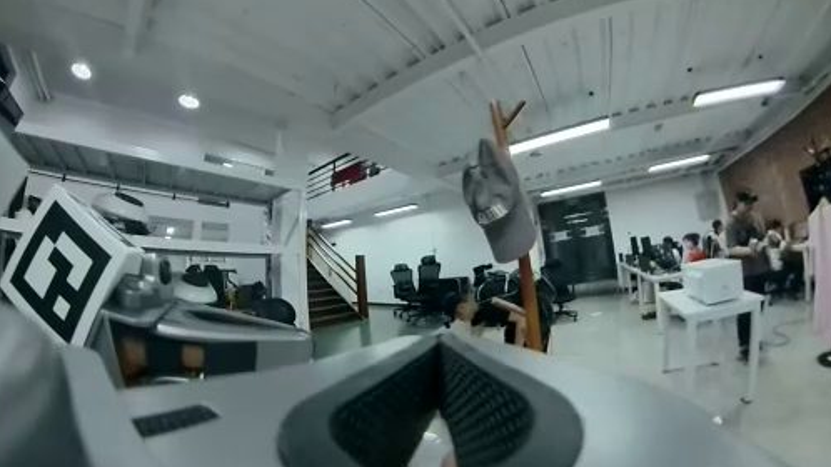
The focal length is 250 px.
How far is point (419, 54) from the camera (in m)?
1.770
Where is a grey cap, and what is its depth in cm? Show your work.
Location: (496, 200)
Edges: (477, 158), (525, 254)
Apparent size = √((525 − 477)² + (254 − 158)²) = 107 px
True size ≈ 23.3 cm
Distance from the camera = focal length × true size / apparent size = 250 × 23.3 / 107 = 54.4 cm
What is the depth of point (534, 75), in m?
2.093
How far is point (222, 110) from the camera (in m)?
1.777
